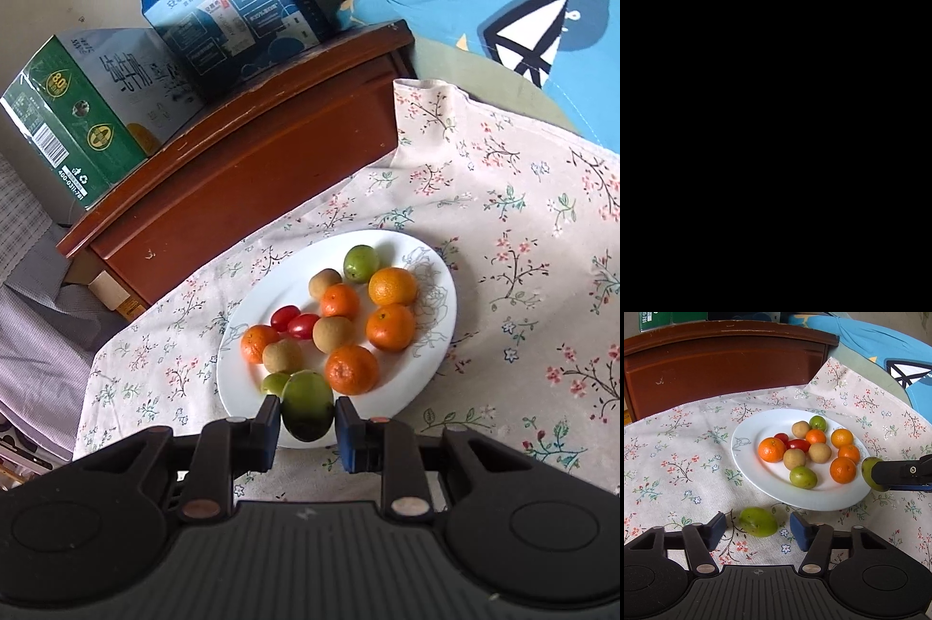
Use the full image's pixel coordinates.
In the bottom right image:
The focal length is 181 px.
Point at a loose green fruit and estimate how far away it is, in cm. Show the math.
Position in the image: (758, 522)
Edge pixels: (738, 522), (777, 522)
Size in pixels = 777 - 738 = 39 px
Real size ~ 3.5 cm
Distance = focal length * real size / size in pixels = 181 * 3.5 / 39 = 16.2 cm
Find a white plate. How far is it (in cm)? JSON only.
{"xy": [749, 440], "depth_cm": 24.2}
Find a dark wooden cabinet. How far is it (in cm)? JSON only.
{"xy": [720, 361], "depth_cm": 27.9}
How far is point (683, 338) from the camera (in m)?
0.21
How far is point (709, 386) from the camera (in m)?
0.31
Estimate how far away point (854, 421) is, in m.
0.33
